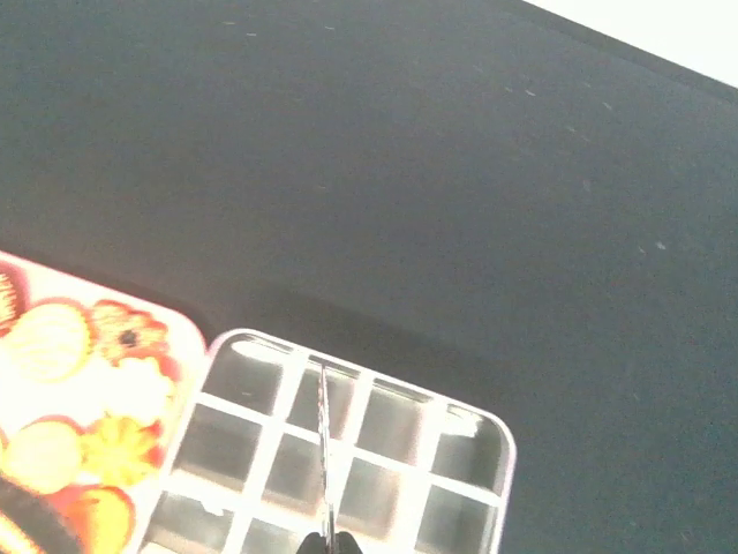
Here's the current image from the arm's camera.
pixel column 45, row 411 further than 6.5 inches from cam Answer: Yep
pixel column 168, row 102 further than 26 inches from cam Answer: Nope
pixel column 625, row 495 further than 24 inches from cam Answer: Nope
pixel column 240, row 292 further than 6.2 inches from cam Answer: Yep
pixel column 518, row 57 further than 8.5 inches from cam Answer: Yep
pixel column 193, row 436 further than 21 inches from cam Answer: Nope
